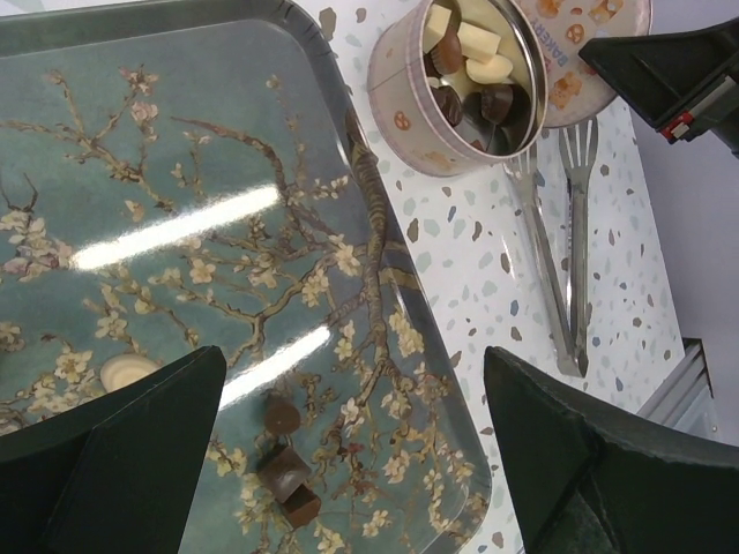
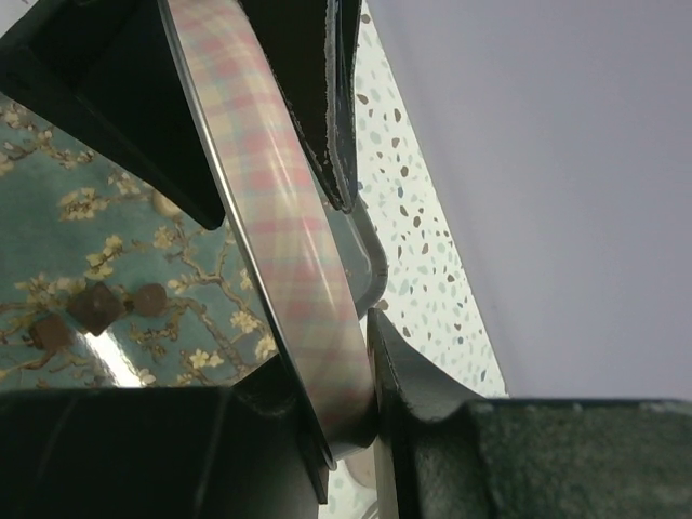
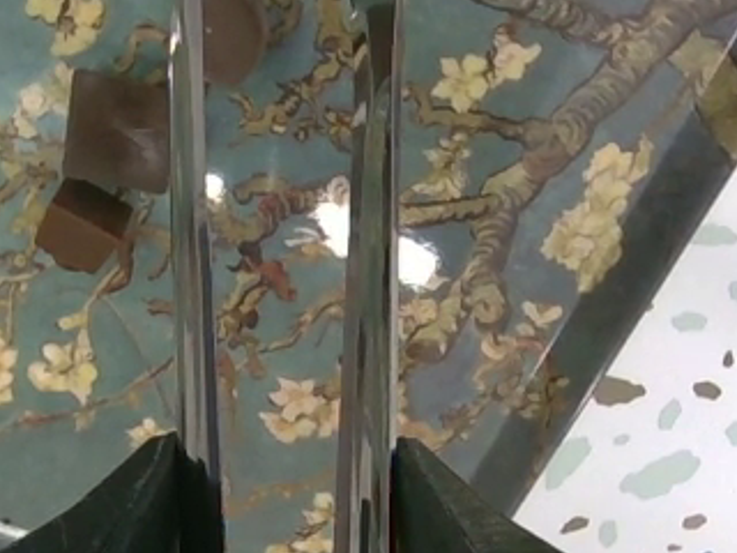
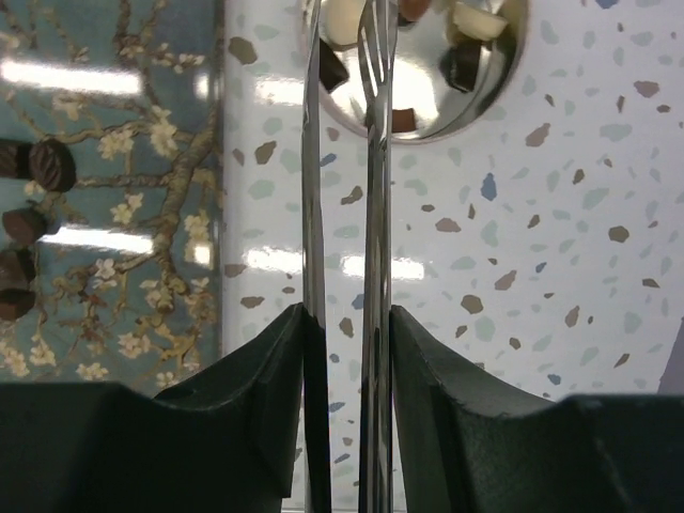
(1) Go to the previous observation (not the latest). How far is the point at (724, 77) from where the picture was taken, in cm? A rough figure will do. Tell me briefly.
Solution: Its depth is about 26 cm.
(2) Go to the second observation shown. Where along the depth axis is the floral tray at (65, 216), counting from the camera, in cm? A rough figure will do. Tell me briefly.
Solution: I'd estimate 29 cm.
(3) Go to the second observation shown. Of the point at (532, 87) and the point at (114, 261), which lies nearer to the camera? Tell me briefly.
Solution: The point at (114, 261) is nearer.
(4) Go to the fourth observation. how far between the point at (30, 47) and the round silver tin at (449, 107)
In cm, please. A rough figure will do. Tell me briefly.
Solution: Around 29 cm, point to point.
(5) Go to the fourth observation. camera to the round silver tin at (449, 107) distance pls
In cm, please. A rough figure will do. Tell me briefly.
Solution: It's roughly 31 cm from the lens.
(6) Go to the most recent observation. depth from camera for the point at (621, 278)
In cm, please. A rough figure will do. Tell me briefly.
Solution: Estimated at 37 cm.
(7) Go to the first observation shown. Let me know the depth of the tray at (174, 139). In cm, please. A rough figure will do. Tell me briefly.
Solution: That's 27 cm.
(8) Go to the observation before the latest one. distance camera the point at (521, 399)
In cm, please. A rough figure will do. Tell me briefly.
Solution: Approximately 29 cm.
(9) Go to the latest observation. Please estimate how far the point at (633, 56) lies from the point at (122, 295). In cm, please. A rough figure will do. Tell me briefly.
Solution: ~43 cm
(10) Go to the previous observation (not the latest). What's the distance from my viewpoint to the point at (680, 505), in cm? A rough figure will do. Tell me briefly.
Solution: I'd estimate 32 cm.
